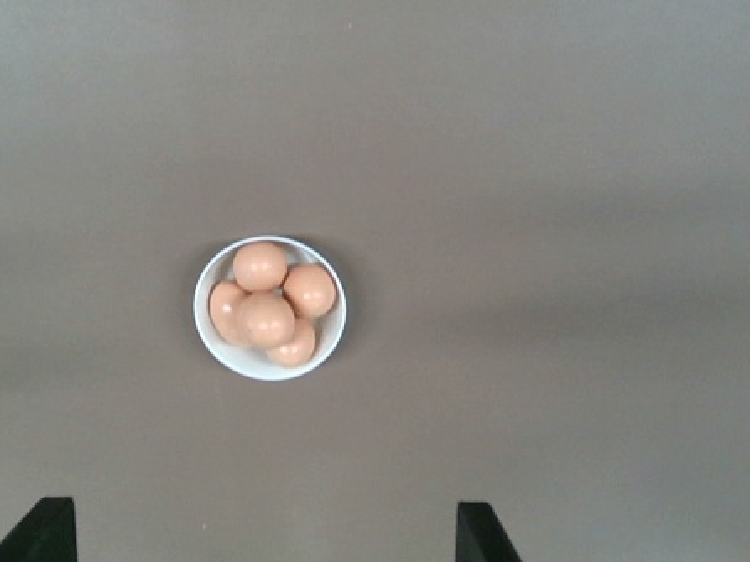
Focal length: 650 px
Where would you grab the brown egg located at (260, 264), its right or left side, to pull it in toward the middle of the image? Right
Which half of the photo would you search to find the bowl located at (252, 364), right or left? Left
